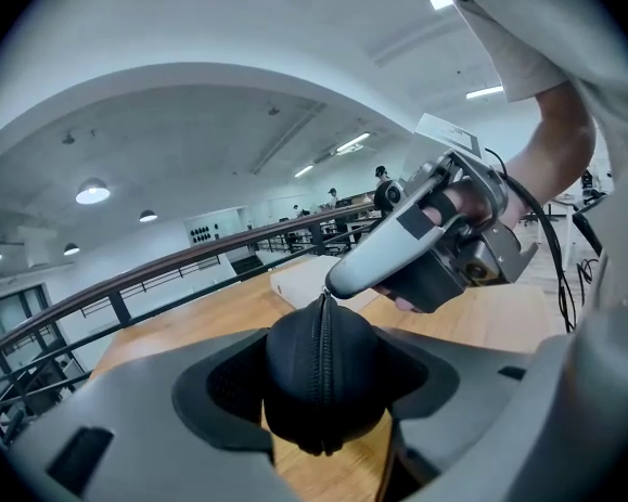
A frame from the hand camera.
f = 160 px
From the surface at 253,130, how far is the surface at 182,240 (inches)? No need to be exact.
153 in

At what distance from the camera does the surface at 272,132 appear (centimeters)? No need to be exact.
334 cm

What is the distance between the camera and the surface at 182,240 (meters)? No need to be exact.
4.40 m

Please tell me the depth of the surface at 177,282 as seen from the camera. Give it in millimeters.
4092 mm

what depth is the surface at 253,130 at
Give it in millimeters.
3045 mm

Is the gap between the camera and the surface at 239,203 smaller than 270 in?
Yes

